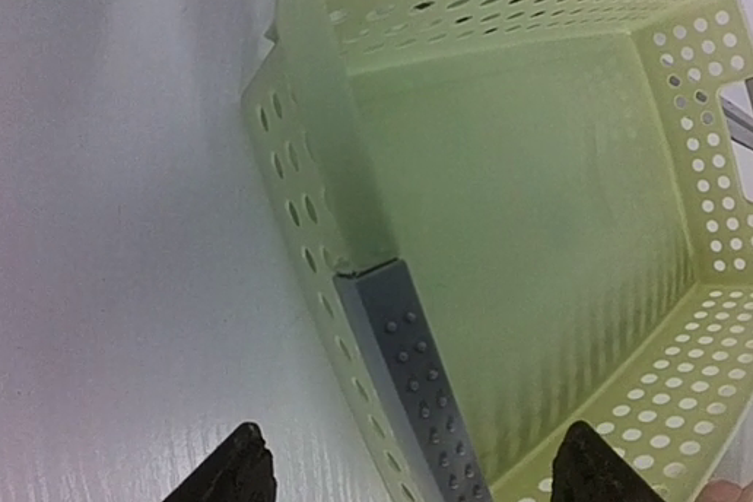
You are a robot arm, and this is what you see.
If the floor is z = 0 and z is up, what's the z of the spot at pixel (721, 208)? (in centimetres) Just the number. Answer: 3.4
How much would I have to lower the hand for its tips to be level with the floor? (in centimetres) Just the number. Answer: 7.7
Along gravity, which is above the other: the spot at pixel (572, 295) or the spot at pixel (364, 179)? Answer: spot at pixel (364, 179)
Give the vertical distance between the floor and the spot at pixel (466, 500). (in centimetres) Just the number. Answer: 7.9
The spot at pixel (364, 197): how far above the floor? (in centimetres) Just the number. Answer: 8.0
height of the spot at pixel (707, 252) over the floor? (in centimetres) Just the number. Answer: 1.6
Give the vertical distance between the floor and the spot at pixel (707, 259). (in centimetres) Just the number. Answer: 1.5
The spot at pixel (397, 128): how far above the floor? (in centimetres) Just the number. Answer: 0.0
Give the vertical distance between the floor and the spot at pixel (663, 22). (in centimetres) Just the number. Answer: 3.4
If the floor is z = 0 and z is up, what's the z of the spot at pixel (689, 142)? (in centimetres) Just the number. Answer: 2.2
